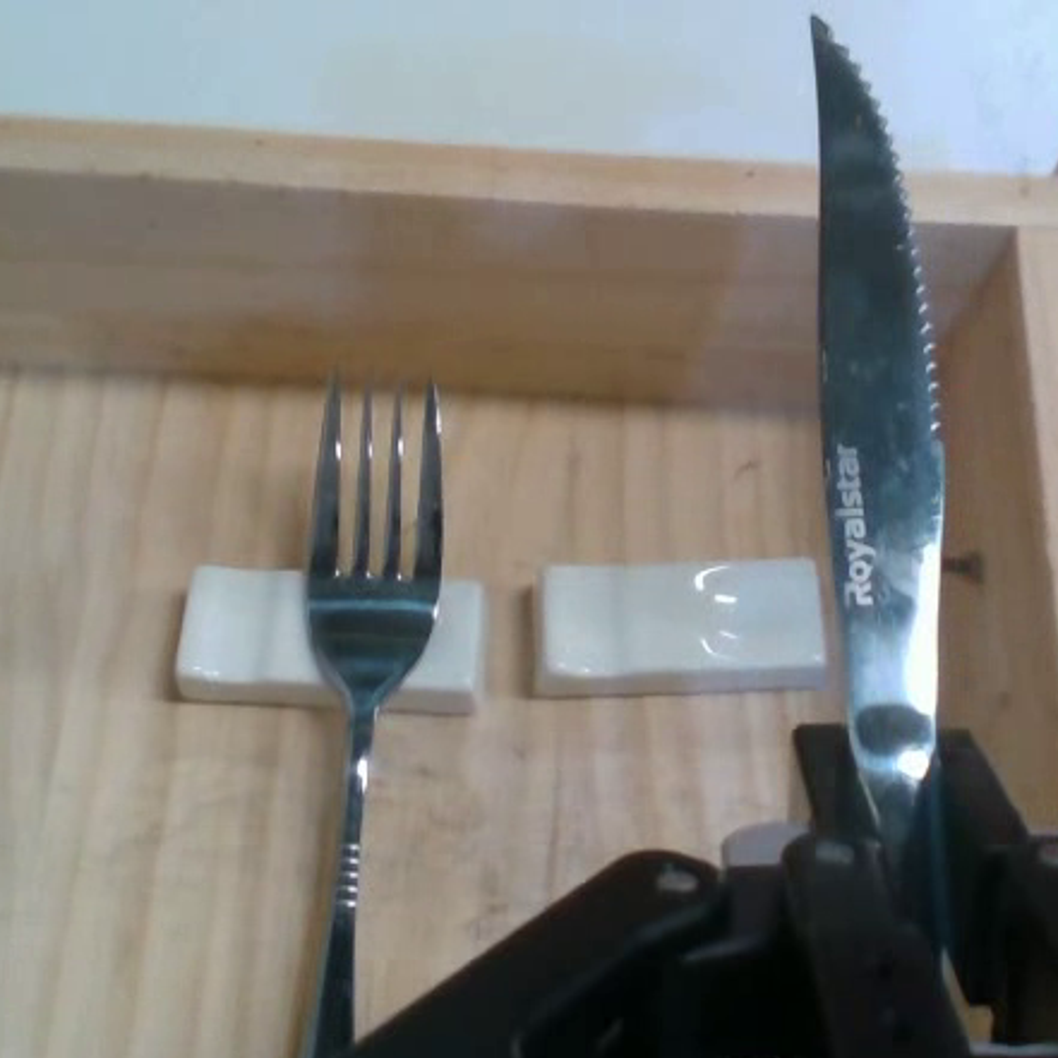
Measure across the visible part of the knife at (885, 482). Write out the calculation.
Actual span ≈ 1.4 cm
Endpoints: (827, 486), (944, 479)
Span in pixels = √((944 - 827)² + (486 - 479)²) = 117 px
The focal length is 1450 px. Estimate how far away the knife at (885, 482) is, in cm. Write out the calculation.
Depth = focal length · actual span / span in pixels = 1450 · 1.4 / 117 = 17.4 cm
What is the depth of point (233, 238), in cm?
33.5
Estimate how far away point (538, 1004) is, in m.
0.12
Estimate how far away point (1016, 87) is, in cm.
49.7
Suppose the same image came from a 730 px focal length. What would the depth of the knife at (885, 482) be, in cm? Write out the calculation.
Depth = focal length · actual span / span in pixels = 730 · 1.4 / 117 = 8.7 cm
